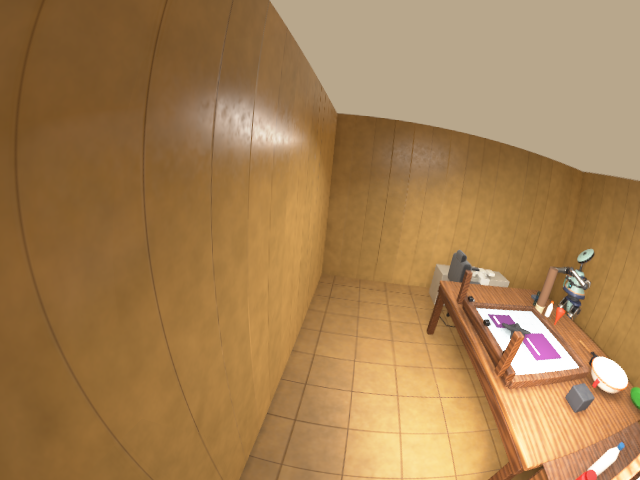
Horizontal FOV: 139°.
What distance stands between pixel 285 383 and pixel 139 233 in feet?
7.281

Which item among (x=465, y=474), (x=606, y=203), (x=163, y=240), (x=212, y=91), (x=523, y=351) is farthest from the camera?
(x=606, y=203)

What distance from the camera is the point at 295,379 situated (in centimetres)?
232.1

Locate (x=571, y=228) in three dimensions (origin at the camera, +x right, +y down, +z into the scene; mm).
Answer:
(5142, -235, 3651)

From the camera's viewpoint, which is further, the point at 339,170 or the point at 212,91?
the point at 339,170

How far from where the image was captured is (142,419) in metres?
0.504

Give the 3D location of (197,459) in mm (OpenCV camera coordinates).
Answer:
(-526, 943, 769)

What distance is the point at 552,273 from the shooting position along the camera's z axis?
210.2 cm

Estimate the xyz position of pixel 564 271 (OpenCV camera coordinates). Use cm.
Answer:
(338.2, 43.6, 252.2)

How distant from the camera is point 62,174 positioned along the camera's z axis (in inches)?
11.46

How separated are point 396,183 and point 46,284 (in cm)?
431.1

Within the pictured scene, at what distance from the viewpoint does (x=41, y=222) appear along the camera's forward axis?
26.1 centimetres

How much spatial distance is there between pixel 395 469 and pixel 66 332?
2165 millimetres

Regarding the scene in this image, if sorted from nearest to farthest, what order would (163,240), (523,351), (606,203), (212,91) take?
(163,240), (212,91), (523,351), (606,203)

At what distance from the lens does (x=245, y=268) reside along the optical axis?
48.53 inches

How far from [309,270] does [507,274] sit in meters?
3.872

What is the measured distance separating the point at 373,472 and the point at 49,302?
84.07 inches

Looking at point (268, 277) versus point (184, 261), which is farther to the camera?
point (268, 277)

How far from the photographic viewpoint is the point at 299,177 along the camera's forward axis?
81.81 inches

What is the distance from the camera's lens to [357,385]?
229.8cm

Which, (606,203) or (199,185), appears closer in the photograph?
(199,185)

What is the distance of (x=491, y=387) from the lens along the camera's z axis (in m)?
1.398

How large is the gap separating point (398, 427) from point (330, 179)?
11.680 feet
